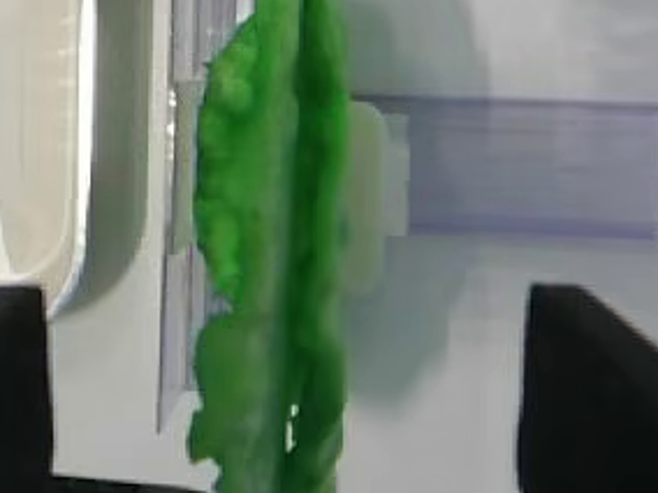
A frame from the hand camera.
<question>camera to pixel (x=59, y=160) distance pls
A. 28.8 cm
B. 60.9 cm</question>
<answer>A.</answer>
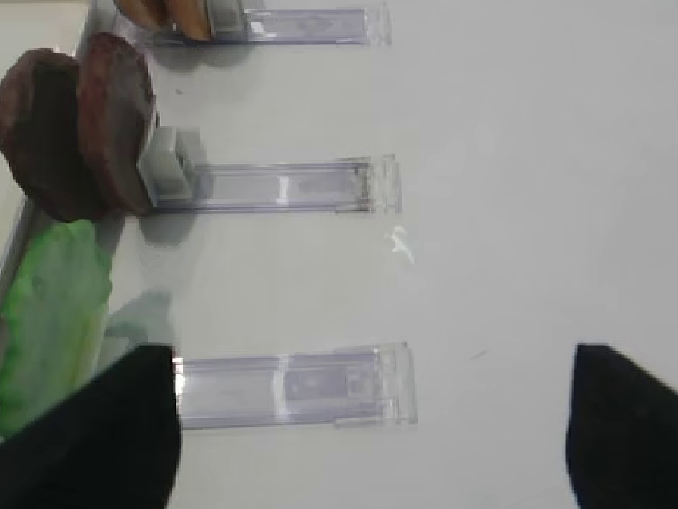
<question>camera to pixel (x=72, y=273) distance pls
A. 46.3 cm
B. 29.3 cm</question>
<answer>B.</answer>
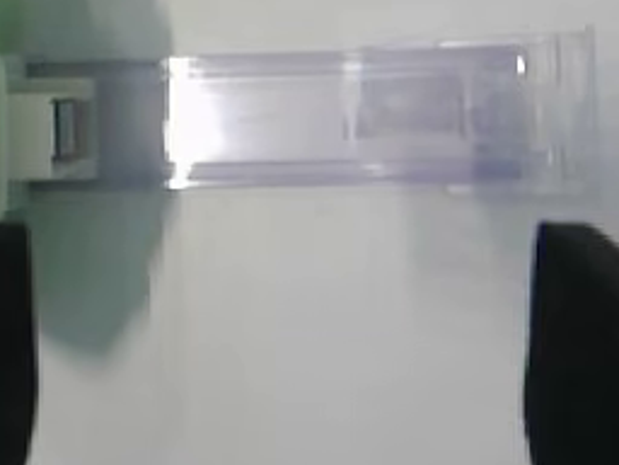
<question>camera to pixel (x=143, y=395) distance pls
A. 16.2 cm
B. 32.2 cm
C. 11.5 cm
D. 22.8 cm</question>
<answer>B.</answer>
